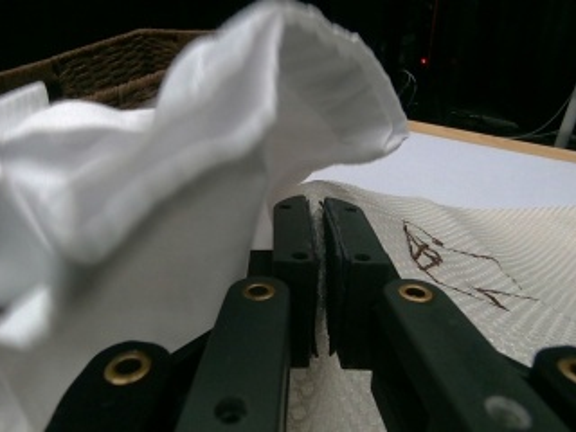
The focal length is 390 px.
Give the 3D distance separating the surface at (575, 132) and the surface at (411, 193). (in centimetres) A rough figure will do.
Somewhere around 147 centimetres.

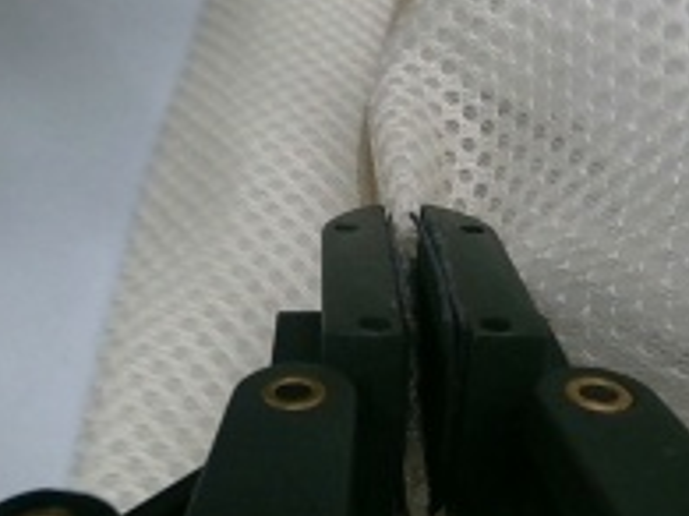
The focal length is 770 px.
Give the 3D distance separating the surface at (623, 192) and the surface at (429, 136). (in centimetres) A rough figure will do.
Somewhere around 3 centimetres.

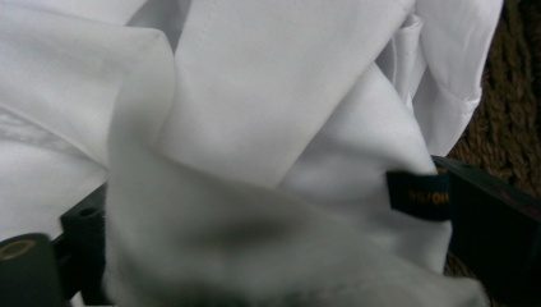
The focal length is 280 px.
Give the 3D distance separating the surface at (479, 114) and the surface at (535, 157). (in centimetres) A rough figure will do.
Somewhere around 4 centimetres.

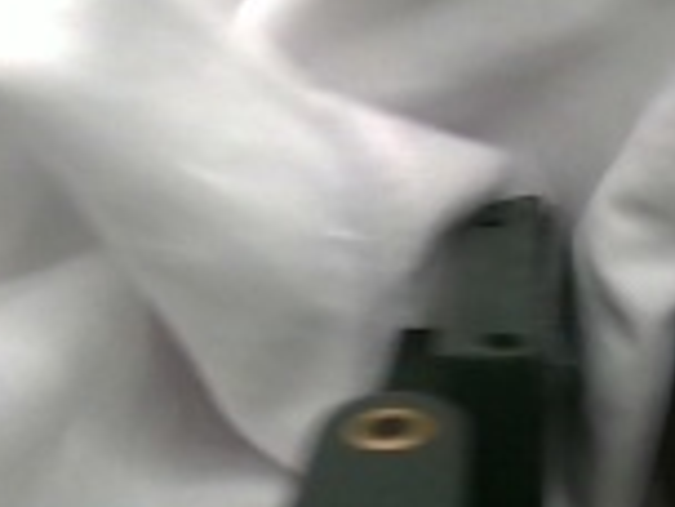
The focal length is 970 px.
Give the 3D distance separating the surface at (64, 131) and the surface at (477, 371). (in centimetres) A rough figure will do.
Somewhere around 6 centimetres.

